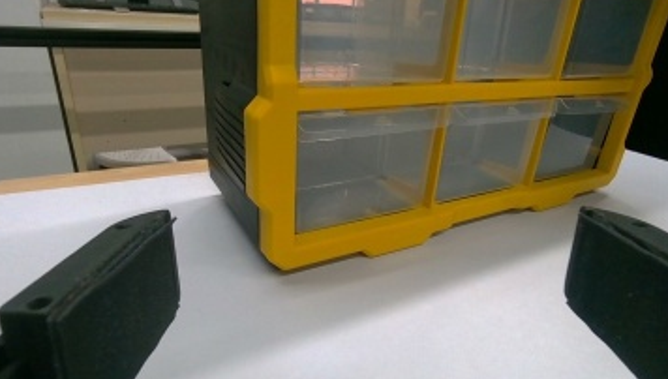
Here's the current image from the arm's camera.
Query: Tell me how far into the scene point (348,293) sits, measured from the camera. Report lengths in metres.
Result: 0.252 m
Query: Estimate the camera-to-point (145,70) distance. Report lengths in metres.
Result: 1.238 m
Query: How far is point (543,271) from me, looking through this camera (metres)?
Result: 0.289 m
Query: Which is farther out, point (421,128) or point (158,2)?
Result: point (158,2)
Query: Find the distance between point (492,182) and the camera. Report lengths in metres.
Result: 0.357 m
